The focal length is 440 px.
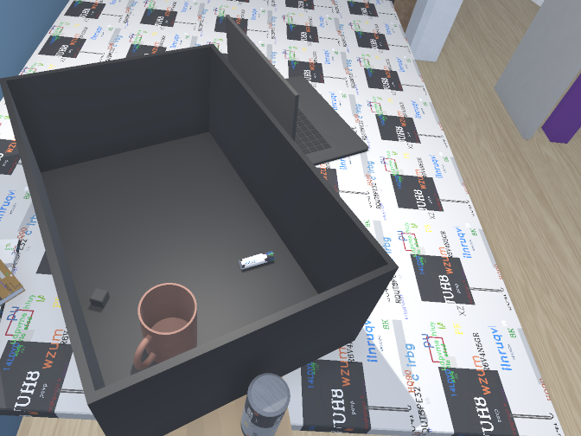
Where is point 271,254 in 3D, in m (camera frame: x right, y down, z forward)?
(-0.035, 0.068, 0.820)

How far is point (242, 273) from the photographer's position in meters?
0.803

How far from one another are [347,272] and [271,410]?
0.243 metres

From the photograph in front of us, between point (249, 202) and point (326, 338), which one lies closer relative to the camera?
point (326, 338)

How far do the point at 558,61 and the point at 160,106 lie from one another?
227.8 cm

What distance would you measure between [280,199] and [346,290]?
0.996 feet

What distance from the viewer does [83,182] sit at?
34.81 inches

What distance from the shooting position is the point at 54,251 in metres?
0.524

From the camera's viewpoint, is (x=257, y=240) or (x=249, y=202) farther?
(x=249, y=202)

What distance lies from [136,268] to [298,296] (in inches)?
11.62

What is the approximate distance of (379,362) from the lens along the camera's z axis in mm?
739

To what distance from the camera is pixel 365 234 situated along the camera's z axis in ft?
2.039

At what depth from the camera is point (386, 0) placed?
66.95 inches

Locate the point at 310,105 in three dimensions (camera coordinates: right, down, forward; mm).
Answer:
(52, -293, 1163)

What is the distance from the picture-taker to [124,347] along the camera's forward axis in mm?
679

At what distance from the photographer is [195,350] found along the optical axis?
473 mm
